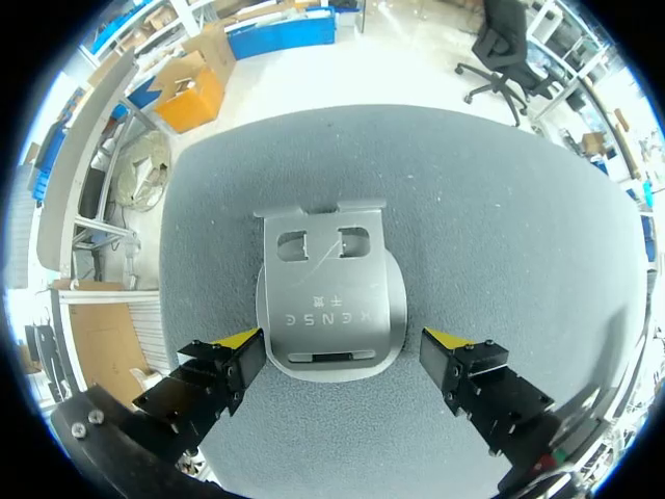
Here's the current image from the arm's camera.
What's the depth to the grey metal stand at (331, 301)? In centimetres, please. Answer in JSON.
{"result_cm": 10.2}
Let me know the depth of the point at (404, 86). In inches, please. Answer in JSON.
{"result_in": 38.7}
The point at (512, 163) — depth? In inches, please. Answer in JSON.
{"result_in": 5.3}
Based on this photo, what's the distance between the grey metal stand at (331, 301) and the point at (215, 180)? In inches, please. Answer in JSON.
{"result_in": 4.7}
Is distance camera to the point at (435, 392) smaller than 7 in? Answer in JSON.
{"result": true}
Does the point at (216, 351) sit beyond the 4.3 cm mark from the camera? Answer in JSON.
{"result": true}
